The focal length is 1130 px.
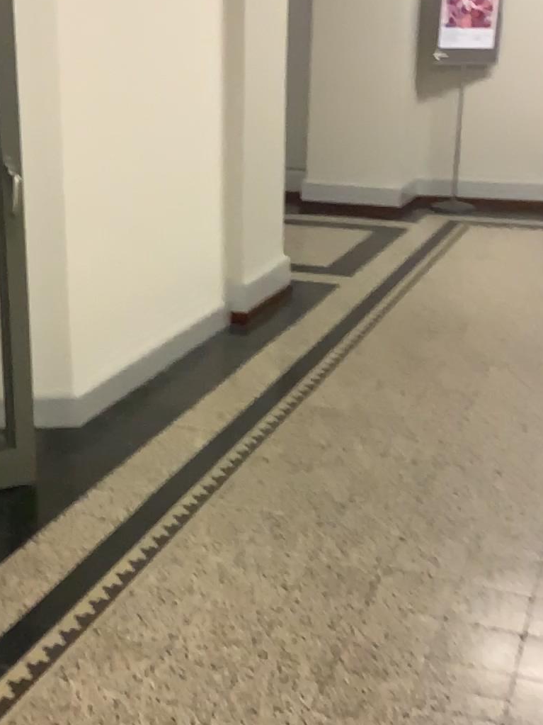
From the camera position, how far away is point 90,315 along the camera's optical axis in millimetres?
4297

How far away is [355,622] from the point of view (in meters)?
2.90

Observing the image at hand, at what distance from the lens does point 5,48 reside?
3.26 metres

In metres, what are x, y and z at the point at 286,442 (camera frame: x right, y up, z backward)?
(0.05, -0.28, -4.04)

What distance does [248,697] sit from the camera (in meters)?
2.59

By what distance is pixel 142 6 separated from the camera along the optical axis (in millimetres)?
4417

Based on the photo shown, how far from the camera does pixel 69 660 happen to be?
106 inches

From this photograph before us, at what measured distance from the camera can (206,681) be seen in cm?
264

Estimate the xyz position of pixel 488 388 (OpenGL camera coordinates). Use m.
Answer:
(0.87, -0.11, -4.63)

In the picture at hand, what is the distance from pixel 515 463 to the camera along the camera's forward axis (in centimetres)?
391

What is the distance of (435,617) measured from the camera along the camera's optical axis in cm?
294

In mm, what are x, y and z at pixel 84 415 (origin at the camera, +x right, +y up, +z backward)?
(-710, -202, -4289)
